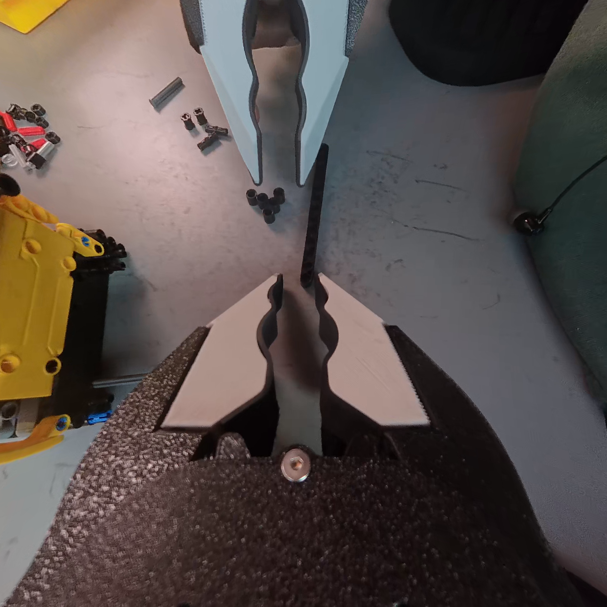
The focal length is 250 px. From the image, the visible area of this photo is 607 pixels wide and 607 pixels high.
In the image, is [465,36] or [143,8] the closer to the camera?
[465,36]

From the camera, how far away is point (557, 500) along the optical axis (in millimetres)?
128

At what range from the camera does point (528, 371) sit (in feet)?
0.476

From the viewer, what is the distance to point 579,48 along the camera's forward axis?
0.135 metres

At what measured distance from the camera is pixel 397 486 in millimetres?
49

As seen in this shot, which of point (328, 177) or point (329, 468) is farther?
point (328, 177)

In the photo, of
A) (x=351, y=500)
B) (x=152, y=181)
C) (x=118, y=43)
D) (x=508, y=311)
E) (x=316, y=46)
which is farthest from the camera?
(x=118, y=43)

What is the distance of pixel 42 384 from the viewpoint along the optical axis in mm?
104

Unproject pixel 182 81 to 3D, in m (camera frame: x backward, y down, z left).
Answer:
(-0.202, -0.176, 0.096)

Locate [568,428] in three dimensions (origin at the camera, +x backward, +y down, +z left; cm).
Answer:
(-13.7, 6.7, -14.3)

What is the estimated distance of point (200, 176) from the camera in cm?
18.0

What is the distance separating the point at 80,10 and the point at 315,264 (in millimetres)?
312

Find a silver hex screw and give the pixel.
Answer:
[295, 465]

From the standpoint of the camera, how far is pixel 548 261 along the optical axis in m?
0.150

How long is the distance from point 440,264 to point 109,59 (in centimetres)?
30.4

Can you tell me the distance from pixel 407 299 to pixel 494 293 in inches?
2.12

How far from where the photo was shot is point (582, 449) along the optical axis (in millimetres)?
134

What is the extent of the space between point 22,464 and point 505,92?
39.8cm
